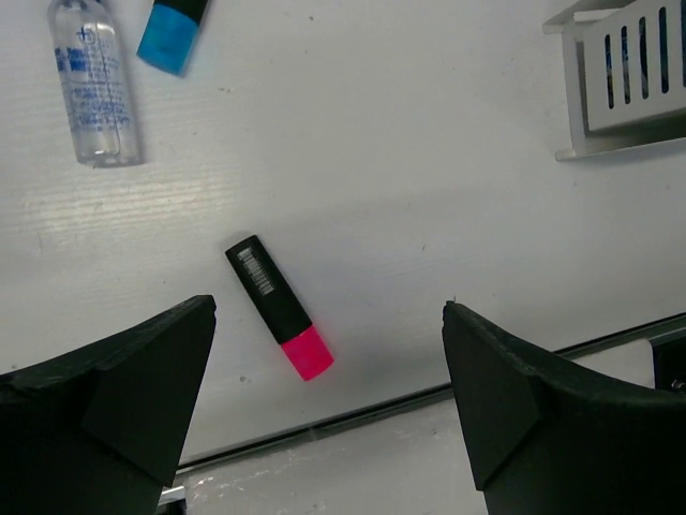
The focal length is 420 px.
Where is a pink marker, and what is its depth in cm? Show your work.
Pixel: (281, 322)
Edges: (238, 244), (321, 373)
Size in pixels = √((321 − 238)² + (373 − 244)²) = 153 px
True size ≈ 10.4 cm
Distance from the camera = focal length × true size ÷ size in pixels = 420 × 10.4 ÷ 153 = 28.5 cm
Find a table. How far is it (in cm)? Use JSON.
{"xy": [429, 161], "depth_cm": 31.2}
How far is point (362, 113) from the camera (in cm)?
29.7
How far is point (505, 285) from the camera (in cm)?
33.8
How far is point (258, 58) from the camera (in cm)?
27.6
